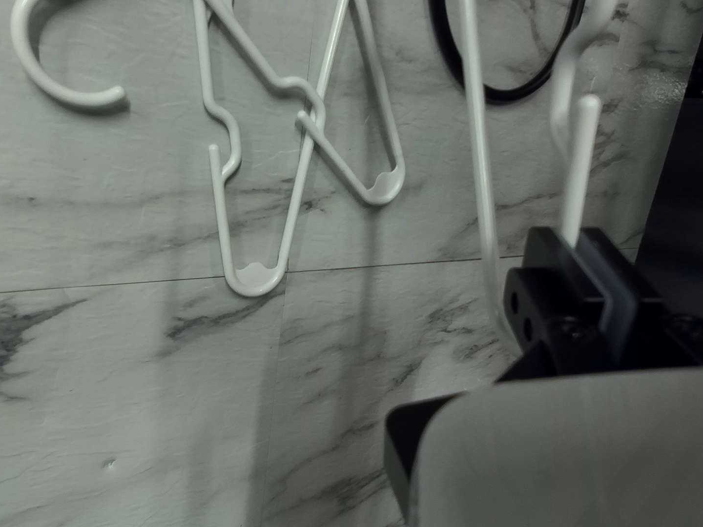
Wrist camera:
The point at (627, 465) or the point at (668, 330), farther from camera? the point at (668, 330)
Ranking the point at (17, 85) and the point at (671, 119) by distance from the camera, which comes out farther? the point at (671, 119)
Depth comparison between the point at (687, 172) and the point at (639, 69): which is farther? the point at (687, 172)
